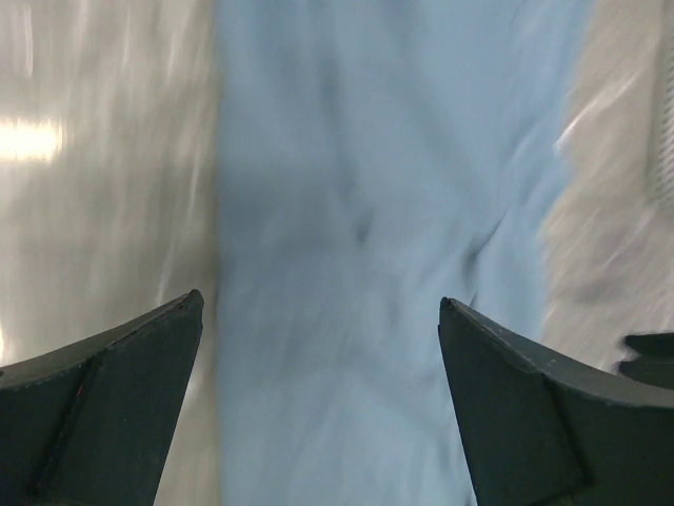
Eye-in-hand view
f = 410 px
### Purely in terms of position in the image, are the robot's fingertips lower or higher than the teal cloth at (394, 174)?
Lower.

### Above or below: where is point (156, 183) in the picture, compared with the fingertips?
Above.

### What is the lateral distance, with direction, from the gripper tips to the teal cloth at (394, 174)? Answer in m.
right 0.046

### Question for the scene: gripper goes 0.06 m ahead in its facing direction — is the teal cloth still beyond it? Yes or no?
Yes.

